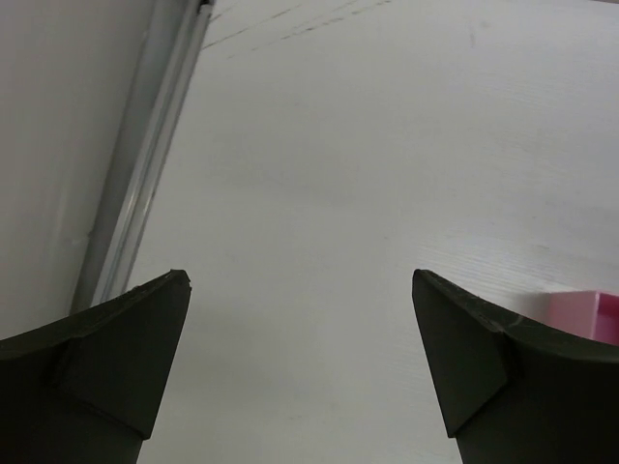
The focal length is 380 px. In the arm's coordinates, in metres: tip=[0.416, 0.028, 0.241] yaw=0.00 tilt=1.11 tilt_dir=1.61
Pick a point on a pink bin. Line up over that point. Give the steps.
Pink bin: at (587, 314)
Going straight down, the gripper lands at: (326, 303)
Offset right in the image: about 0.204 m
Offset up in the image: about -0.014 m
Image right, in the arm's axes = (cos(yaw), sin(yaw)) = (cos(0.00), sin(0.00)) = (1.000, 0.000)
Image up, in the arm's axes = (-sin(yaw), cos(yaw)) = (0.000, 1.000)
Move = offset right * image right + offset up * image up = 0.204 * (1.000, 0.000) + (-0.014) * (0.000, 1.000) = (0.204, -0.014) m
New position = tip + move = (0.416, 0.028) + (0.204, -0.014) = (0.620, 0.014) m
Length of the move = sqrt(0.204^2 + (-0.014)^2) = 0.204 m
Already lined up (within 0.02 m)? 0.204 >= 0.02, so no
